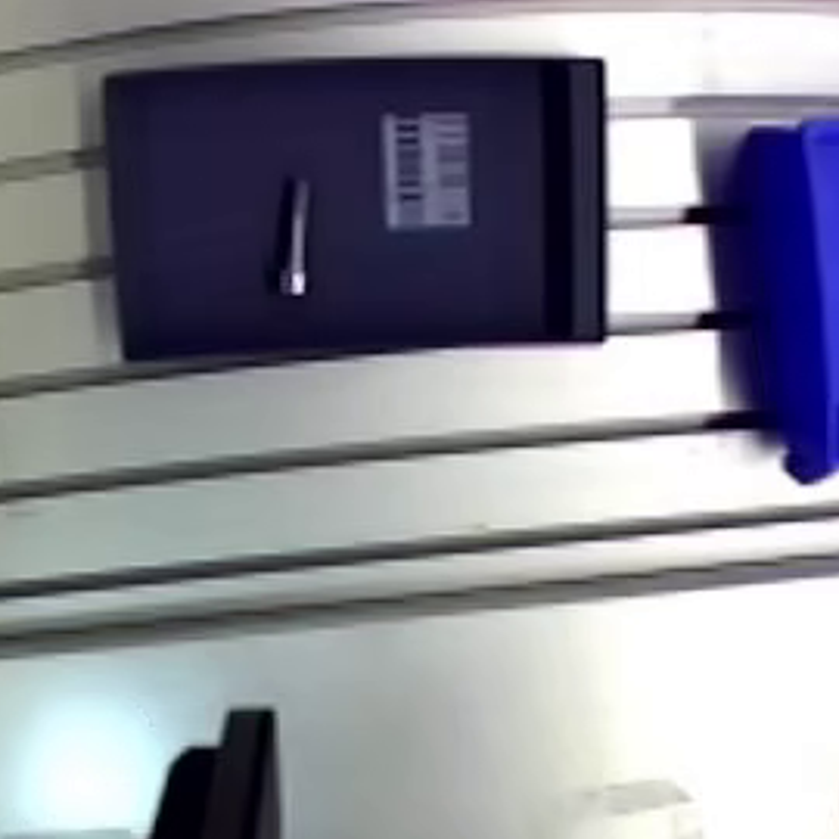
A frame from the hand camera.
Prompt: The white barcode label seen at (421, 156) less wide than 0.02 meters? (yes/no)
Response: No.

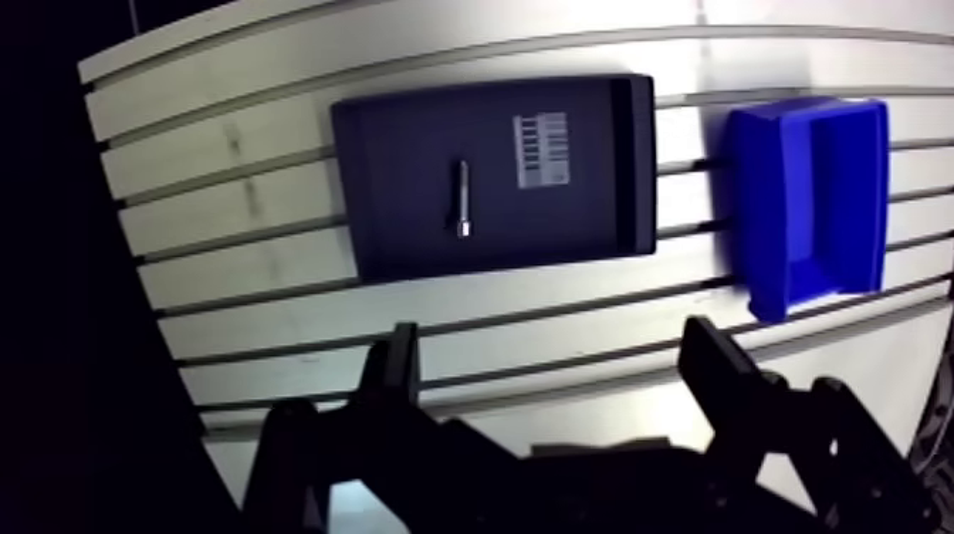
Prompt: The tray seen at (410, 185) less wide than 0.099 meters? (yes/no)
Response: No.

